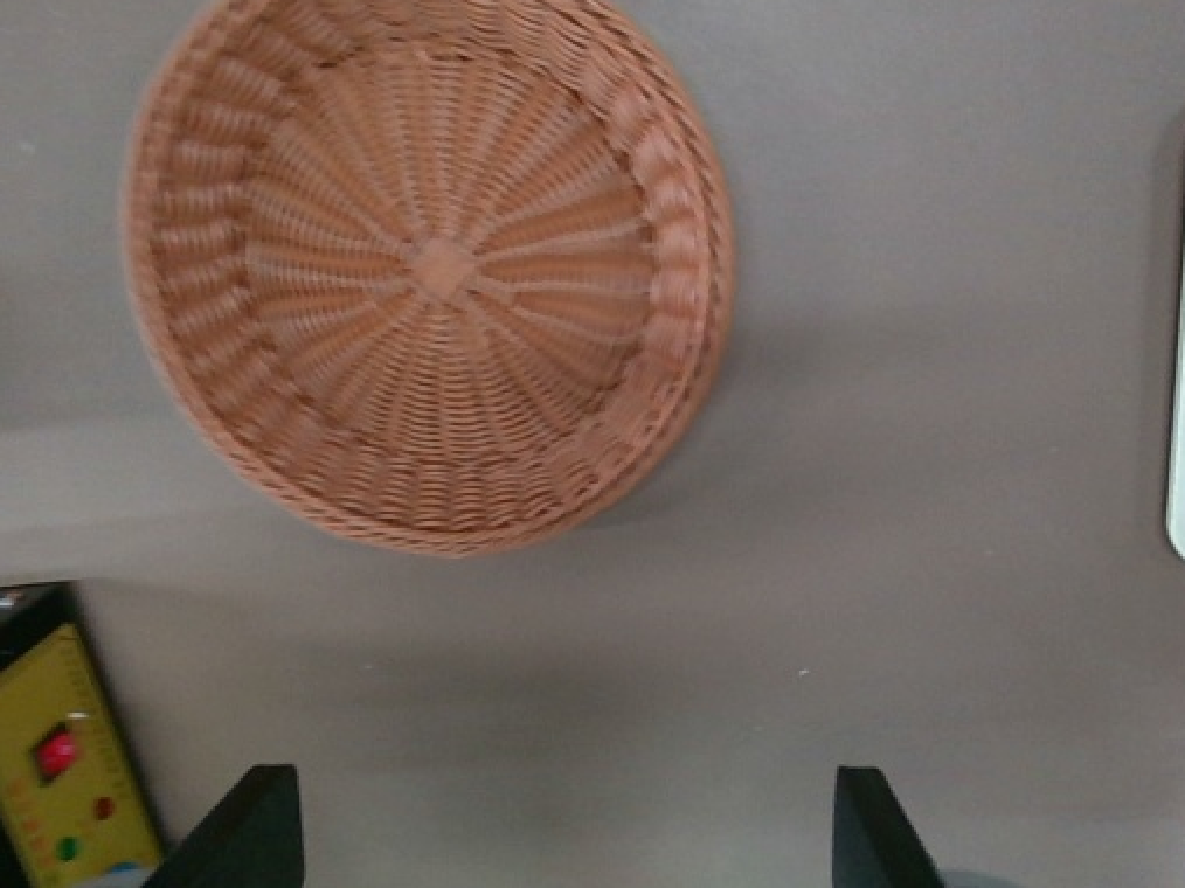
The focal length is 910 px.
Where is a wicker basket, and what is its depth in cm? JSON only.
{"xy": [431, 255], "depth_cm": 48.2}
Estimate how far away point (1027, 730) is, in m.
0.579
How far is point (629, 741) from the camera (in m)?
0.591
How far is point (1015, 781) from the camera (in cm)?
59.2
